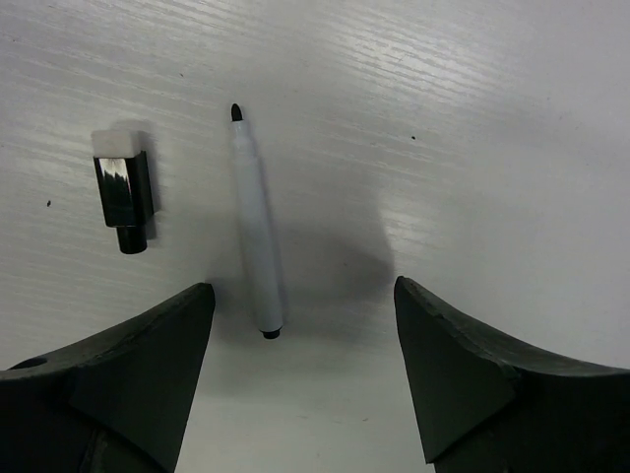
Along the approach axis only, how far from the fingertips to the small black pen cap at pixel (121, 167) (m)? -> Around 0.012 metres forward.
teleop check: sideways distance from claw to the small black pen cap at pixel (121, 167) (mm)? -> Probably 54 millimetres to the left.
